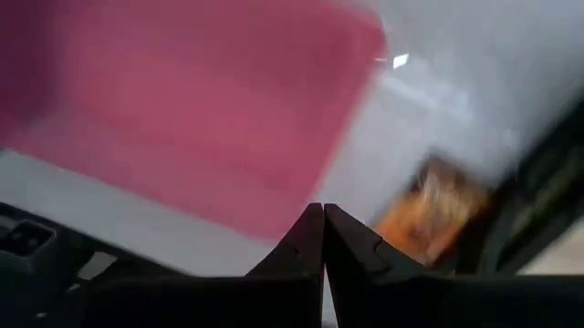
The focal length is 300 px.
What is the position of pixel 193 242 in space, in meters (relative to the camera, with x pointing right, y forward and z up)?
(-0.124, 0.353, -0.092)

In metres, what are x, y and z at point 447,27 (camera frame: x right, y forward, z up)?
(0.112, 0.222, 0.103)

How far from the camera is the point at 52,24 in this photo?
0.801ft

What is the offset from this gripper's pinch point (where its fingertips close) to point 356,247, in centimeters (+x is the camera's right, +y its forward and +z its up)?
(0.3, -3.8, -0.1)

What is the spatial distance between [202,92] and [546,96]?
11.24 inches

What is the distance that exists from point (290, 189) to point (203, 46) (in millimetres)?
152

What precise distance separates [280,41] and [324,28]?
0.036 meters

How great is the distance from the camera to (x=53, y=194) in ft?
1.109

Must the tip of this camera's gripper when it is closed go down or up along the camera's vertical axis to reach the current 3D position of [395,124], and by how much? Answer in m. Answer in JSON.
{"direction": "up", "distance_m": 0.054}

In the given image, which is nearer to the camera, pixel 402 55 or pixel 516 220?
pixel 402 55

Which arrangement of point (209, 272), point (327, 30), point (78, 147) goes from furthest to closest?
point (209, 272) > point (78, 147) > point (327, 30)

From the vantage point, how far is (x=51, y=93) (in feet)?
0.903

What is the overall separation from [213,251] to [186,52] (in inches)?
8.87

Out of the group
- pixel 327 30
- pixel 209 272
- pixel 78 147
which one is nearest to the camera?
pixel 327 30

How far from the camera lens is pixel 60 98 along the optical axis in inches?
10.92

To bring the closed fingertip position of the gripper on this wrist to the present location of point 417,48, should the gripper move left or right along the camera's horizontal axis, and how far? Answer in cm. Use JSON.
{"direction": "right", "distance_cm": 8.2}

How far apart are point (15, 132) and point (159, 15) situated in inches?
8.21

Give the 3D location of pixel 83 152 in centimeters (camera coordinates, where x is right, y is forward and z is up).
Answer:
(-22.2, 30.4, 1.3)

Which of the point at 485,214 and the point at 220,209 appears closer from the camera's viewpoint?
the point at 485,214

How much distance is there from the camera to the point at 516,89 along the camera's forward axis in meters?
0.237

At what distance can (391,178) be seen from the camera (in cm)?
28.6

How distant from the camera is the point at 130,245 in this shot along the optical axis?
0.366 meters

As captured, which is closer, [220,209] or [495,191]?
[495,191]

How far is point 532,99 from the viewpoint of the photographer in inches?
9.41

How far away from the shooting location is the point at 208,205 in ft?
1.060

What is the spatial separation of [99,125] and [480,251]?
14.97 inches

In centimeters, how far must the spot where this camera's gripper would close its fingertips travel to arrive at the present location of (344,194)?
19.4
